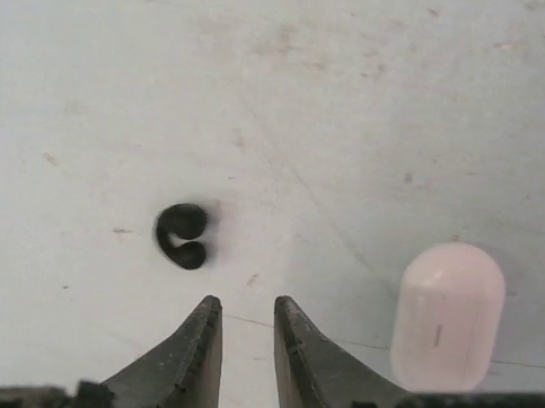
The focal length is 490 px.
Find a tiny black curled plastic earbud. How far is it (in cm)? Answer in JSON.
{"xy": [182, 220], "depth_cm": 19.4}
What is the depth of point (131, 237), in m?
0.202
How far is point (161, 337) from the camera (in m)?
0.216
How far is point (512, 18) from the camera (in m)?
0.176
